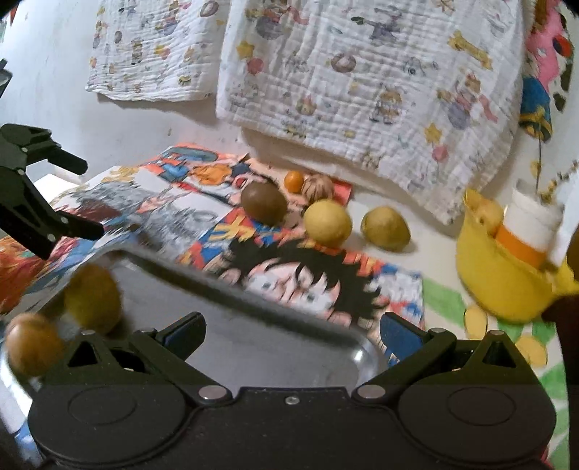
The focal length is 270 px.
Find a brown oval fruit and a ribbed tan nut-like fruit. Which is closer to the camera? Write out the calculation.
Brown oval fruit: at (263, 203), depth: about 33.2 cm
Ribbed tan nut-like fruit: at (317, 187), depth: about 39.3 cm
Compare the depths: 33.2 < 39.3
Closer: brown oval fruit
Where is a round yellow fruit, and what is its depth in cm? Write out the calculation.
Location: (328, 222)
Endpoints: (306, 211), (347, 238)
Size in pixels = sqrt((347 - 306)^2 + (238 - 211)^2) = 49 px
Actual size: about 6.1 cm
Distance from the camera = focal length * actual size / size in pixels = 270 * 6.1 / 49 = 33.6 cm
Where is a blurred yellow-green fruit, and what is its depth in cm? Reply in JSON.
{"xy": [95, 295], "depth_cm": 16.3}
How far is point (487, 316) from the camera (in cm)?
27.8
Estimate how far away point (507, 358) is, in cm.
6.2
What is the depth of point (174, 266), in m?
0.249
